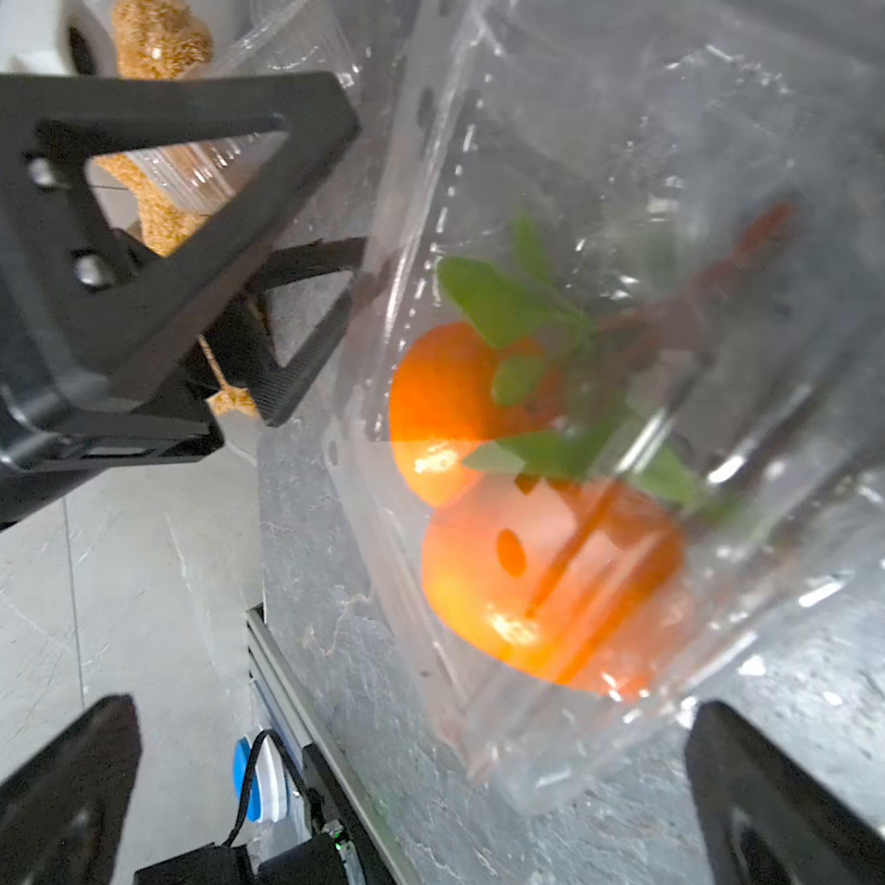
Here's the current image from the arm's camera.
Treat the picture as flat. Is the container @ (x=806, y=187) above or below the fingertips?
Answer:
above
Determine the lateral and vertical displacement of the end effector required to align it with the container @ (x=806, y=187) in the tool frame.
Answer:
right: 8.8 cm, then up: 7.1 cm
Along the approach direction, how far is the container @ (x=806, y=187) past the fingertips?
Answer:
7.5 cm
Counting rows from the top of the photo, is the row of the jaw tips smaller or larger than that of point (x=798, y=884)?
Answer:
smaller
